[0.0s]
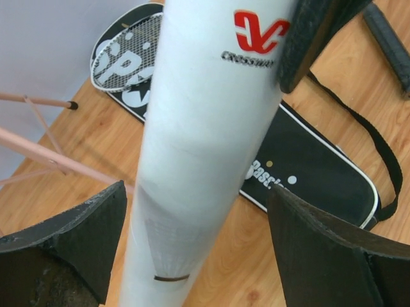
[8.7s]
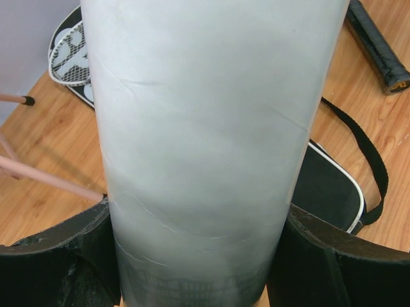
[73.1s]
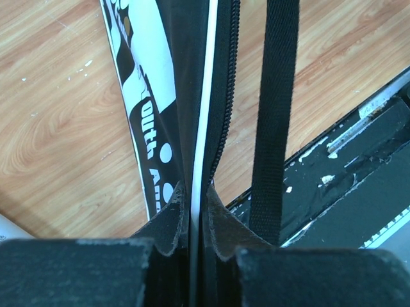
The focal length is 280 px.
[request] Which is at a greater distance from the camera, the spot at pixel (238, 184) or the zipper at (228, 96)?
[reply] the spot at pixel (238, 184)
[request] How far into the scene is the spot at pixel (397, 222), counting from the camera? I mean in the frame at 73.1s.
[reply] 0.304 m
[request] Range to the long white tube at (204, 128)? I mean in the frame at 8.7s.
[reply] 0.062 m
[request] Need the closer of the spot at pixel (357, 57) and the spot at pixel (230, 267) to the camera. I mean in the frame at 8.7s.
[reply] the spot at pixel (230, 267)
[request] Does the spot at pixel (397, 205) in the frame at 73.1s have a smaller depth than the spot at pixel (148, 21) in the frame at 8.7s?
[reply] no
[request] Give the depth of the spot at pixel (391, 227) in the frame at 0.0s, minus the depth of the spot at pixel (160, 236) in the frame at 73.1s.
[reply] 0.223 m
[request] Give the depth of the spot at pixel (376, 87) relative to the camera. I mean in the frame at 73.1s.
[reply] 0.316 m
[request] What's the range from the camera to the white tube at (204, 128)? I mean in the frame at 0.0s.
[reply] 0.111 m
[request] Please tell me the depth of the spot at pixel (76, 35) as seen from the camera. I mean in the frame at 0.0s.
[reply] 0.639 m
